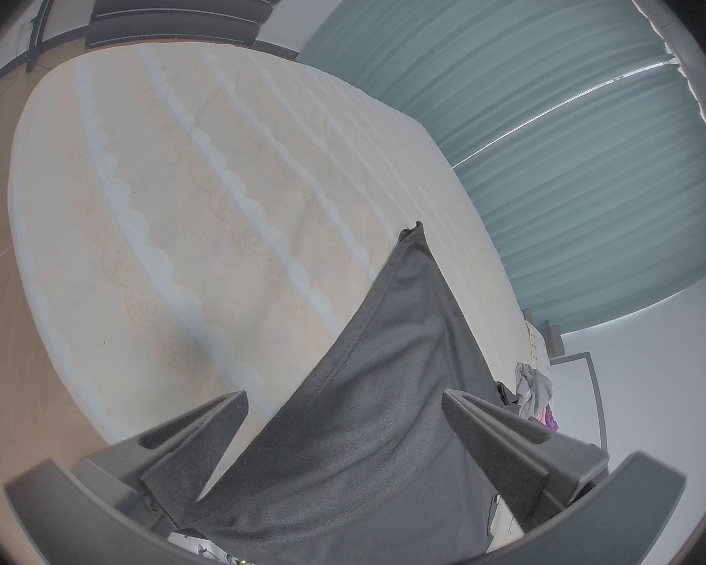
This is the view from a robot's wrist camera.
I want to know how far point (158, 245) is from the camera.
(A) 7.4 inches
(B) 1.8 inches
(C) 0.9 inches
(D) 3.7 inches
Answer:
D
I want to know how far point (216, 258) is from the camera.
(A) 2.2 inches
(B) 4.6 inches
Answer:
B
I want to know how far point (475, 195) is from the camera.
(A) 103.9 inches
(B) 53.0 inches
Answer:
B
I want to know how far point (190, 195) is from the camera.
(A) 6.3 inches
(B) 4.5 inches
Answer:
B
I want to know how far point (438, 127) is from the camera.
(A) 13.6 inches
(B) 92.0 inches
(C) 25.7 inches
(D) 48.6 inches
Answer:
D
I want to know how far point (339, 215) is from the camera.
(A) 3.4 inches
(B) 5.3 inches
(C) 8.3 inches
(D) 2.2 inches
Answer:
C
